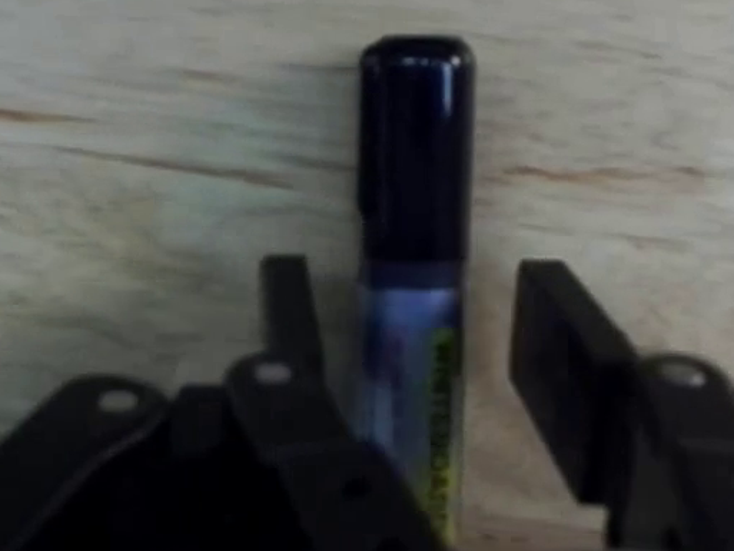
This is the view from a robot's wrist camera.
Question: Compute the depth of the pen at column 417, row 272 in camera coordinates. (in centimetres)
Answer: around 16.5 cm

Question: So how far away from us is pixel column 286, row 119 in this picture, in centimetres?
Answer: around 17.5 cm

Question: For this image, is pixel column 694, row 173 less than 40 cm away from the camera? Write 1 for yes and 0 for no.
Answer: 1

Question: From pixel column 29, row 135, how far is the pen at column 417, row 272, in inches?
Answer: around 2.7 in

